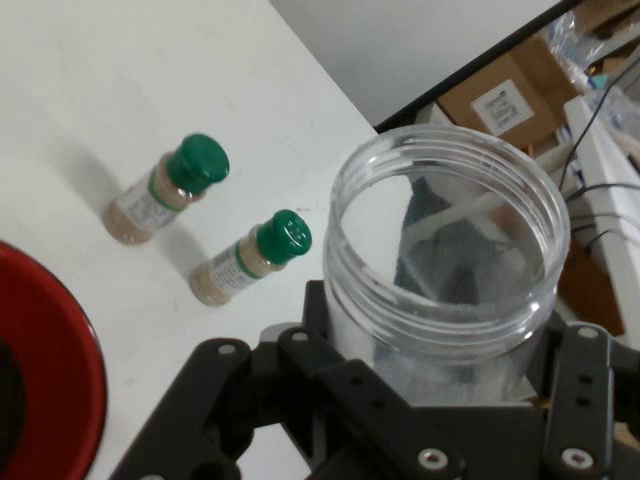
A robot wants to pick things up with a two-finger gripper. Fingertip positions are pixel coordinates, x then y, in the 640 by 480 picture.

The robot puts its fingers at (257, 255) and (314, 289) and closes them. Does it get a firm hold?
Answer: No

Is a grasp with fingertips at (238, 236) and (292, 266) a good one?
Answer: Yes

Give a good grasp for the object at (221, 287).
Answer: [[245, 214], [288, 283]]

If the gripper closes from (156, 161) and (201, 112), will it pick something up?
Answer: No

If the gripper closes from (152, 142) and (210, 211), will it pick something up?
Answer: Yes

